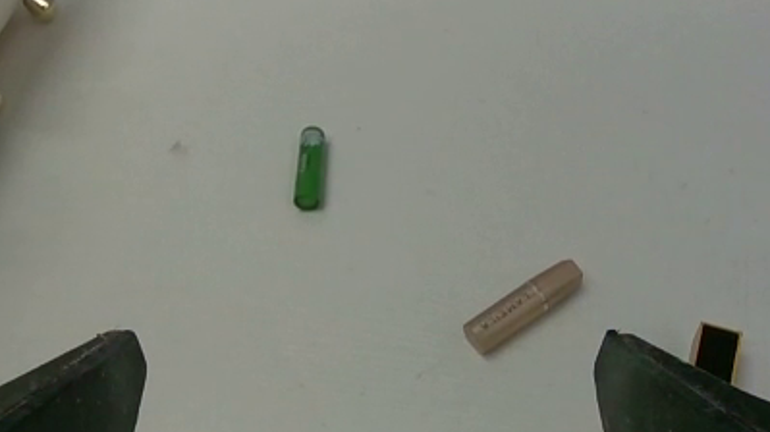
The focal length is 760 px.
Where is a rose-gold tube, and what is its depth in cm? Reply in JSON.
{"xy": [531, 301], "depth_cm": 44.9}
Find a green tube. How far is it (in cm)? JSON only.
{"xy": [313, 147], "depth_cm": 54.9}
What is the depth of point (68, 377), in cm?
11.6
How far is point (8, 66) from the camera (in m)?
0.675
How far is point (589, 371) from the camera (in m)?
0.437
